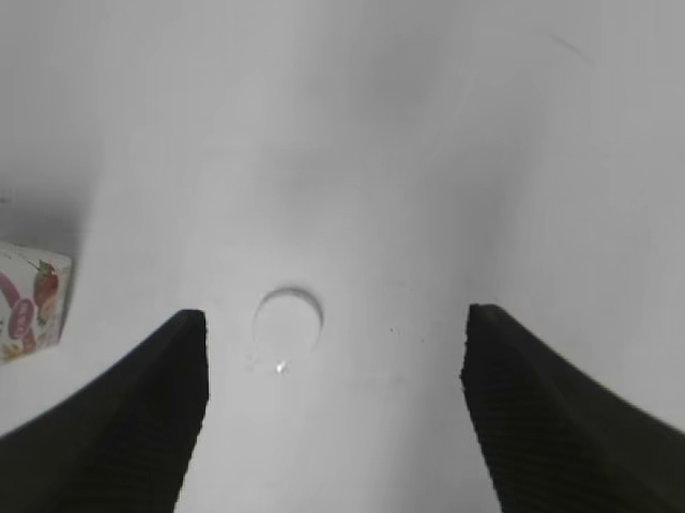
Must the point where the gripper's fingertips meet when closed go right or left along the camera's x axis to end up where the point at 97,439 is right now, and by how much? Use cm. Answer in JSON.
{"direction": "left", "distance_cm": 3.2}

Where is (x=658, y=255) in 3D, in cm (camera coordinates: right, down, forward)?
(17.9, 1.1, 30.1)

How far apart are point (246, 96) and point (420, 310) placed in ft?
0.51

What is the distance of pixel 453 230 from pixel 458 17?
0.12 m

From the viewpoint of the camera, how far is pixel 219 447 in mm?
309

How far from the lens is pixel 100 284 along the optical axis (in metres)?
0.30

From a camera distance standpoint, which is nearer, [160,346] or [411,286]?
[160,346]

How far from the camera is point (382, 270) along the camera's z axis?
0.982 ft

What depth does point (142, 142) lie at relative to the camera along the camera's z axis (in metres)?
0.29

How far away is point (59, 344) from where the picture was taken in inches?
11.82

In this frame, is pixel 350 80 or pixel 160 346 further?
pixel 350 80

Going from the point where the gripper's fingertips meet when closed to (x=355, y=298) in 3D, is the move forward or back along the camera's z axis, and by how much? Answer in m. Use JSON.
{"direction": "forward", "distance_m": 0.180}

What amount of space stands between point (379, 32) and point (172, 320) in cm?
22.5

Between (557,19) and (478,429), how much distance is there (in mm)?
251

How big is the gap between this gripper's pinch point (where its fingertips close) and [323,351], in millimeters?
187

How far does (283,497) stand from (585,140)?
270 mm

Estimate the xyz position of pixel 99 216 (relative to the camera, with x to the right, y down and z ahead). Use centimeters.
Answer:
(-13.6, -1.1, 29.3)

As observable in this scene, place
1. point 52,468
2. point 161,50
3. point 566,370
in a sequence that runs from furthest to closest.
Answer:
point 161,50 > point 566,370 > point 52,468

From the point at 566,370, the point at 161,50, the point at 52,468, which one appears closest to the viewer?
the point at 52,468

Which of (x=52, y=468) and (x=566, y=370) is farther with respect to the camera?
(x=566, y=370)

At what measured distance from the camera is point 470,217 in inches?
11.69

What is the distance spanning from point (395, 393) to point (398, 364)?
0.057 feet

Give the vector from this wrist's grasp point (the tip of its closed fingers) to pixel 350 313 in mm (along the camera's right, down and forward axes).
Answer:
(4, 19, 180)

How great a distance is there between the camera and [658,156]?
296 millimetres

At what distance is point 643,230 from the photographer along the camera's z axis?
300 mm

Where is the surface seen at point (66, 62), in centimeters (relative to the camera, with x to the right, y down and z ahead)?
(-14.9, -9.4, 28.4)

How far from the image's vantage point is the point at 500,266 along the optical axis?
0.985 ft
